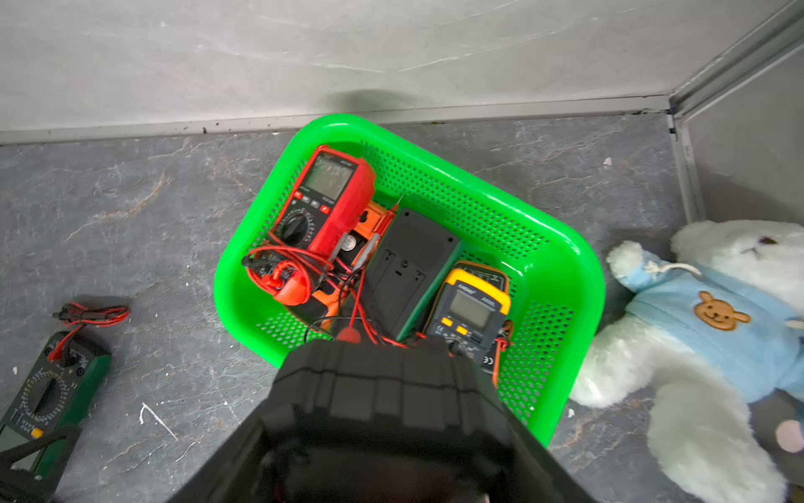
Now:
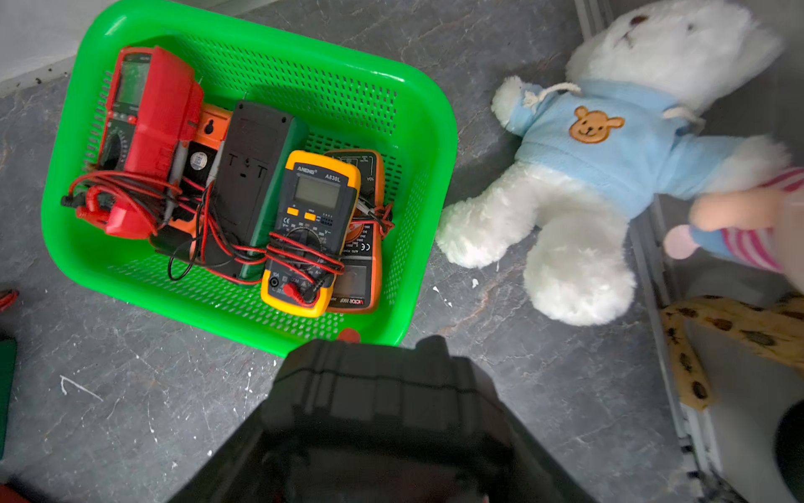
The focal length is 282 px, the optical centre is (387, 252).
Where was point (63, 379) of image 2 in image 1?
[144, 407]
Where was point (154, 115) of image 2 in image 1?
[344, 210]
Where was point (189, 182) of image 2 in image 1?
[339, 262]
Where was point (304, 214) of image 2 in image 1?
[457, 327]
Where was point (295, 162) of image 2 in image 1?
[457, 279]
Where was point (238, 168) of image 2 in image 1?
[394, 265]
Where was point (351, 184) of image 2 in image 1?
[503, 311]
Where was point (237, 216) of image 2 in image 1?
[384, 307]
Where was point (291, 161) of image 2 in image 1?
[452, 277]
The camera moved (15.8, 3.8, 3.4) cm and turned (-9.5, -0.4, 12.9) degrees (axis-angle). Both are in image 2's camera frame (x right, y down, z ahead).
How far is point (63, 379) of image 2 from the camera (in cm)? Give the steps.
Match in image 1: (144, 407)
Lens distortion: small, but non-square pixels can throw off triangulation
Estimated depth ≈ 37.8 cm
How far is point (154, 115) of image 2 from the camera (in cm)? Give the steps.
Match in image 1: (344, 210)
Lens distortion: small, but non-square pixels can throw off triangulation
Estimated depth ≈ 26.3 cm
